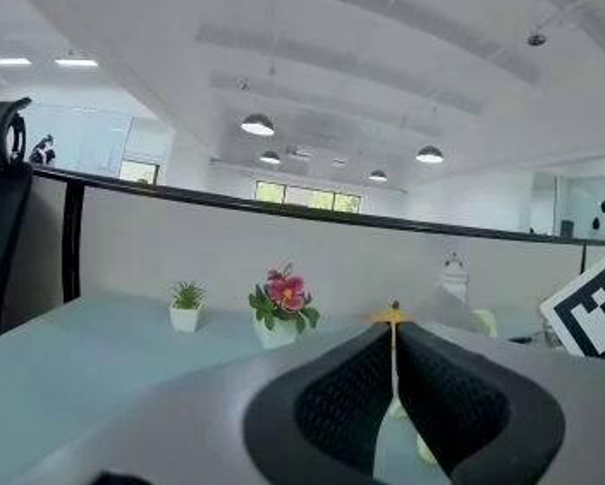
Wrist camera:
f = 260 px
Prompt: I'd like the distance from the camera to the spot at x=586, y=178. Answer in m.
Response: Its depth is about 2.91 m.

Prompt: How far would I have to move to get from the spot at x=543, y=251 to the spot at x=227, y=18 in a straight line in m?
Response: 4.64 m or so.

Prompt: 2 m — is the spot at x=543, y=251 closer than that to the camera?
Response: Yes.

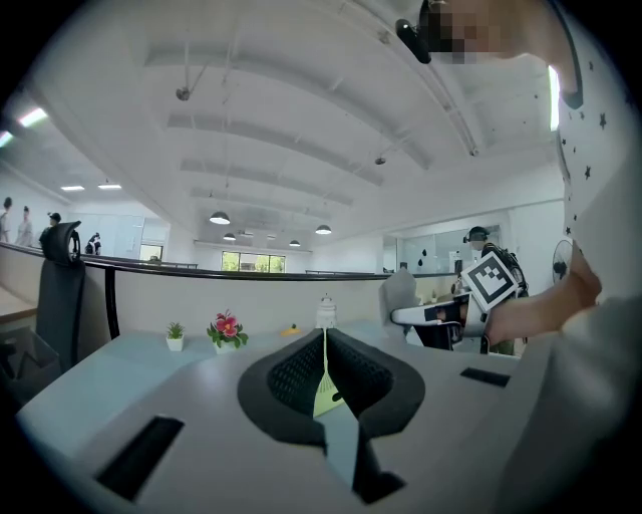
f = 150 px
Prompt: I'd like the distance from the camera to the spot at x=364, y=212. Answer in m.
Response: Its depth is about 5.10 m.

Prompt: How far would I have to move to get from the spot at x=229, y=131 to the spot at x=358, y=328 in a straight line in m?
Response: 3.74 m or so.

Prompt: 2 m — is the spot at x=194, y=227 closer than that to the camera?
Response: No.

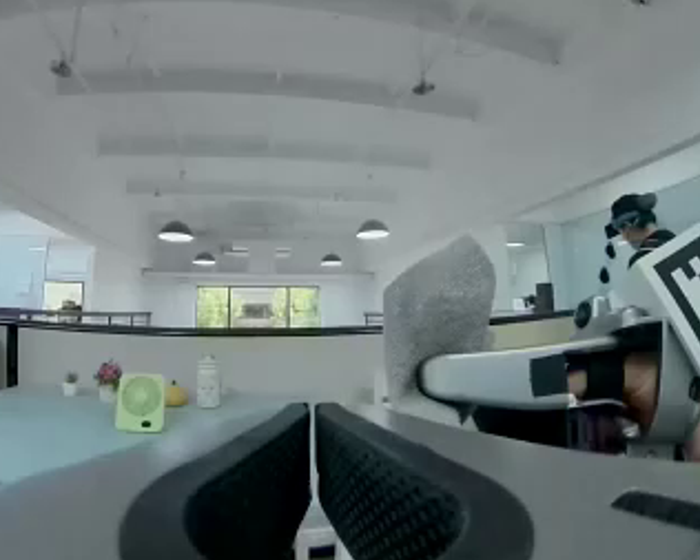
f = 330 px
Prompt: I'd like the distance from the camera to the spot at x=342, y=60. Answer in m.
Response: Its depth is about 3.20 m.

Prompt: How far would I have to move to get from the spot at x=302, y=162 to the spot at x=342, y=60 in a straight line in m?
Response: 2.14 m or so.

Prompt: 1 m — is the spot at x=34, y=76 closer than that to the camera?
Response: No.

